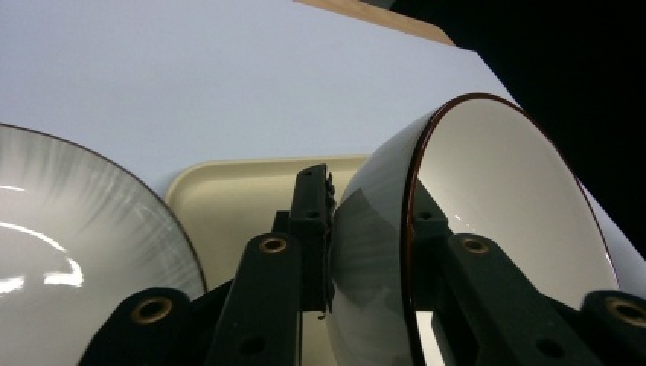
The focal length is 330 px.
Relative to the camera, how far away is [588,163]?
79.2cm

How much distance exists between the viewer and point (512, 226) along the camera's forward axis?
0.17 metres

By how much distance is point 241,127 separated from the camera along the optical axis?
0.24 m

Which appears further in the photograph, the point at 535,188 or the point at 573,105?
the point at 573,105

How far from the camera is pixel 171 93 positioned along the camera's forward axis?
9.07 inches

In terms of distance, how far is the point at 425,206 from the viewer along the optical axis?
0.09 m

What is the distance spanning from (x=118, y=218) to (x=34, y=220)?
33 millimetres

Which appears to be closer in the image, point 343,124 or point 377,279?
point 377,279

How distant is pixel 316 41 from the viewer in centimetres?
36.3

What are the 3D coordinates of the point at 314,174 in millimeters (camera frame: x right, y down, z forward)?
(-3, -3, 111)

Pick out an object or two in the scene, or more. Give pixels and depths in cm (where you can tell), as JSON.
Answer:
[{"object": "plate", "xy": [69, 229], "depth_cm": 14.7}, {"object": "bowl", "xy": [494, 189]}]

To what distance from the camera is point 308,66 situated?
0.33 m

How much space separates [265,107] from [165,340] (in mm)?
234

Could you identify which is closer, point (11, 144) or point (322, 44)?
point (11, 144)

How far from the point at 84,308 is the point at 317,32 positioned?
34.1cm

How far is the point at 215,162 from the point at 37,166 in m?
0.08

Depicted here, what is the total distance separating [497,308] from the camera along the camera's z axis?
0.180 feet

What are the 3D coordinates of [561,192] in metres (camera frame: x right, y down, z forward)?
(0.116, 0.005, 0.160)
